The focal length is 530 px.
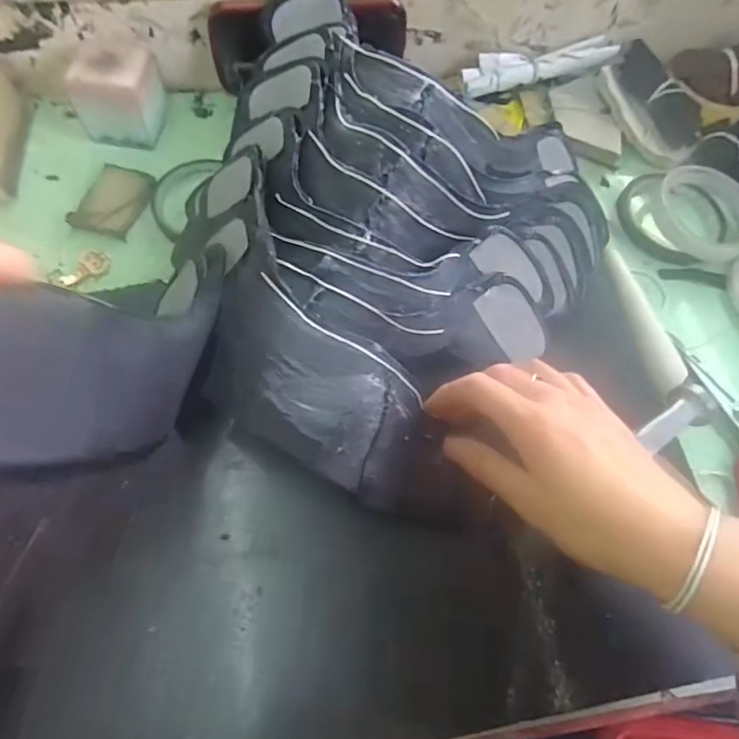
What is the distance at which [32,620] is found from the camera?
0.936 feet

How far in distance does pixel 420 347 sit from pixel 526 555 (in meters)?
0.141

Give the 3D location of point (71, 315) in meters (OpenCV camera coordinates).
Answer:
(-0.122, -0.022, 0.218)

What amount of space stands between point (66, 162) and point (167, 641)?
15.15 inches

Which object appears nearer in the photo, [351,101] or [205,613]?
[205,613]

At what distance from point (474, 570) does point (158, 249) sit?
1.089ft

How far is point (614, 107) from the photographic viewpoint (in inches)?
18.76

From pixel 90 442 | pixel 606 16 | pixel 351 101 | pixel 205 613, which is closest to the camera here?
pixel 90 442

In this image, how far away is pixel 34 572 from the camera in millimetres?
295

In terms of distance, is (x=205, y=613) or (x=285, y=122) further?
(x=285, y=122)

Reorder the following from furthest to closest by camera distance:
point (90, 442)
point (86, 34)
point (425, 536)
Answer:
point (86, 34) → point (425, 536) → point (90, 442)

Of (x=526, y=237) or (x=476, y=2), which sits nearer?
(x=526, y=237)

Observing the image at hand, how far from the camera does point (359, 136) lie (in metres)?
0.355

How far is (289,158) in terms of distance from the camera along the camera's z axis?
368mm

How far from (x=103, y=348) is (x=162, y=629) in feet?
0.524

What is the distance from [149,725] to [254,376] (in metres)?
0.184

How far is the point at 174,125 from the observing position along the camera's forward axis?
0.471 metres

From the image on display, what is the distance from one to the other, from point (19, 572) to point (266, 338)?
0.616ft

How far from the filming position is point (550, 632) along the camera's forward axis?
30.2 centimetres

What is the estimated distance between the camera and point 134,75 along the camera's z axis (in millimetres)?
408

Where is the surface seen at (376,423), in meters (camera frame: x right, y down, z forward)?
(0.004, 0.029, 0.291)

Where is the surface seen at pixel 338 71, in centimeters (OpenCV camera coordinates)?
(-2.2, -21.5, 38.3)

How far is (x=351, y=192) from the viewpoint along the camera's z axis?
34.5 centimetres
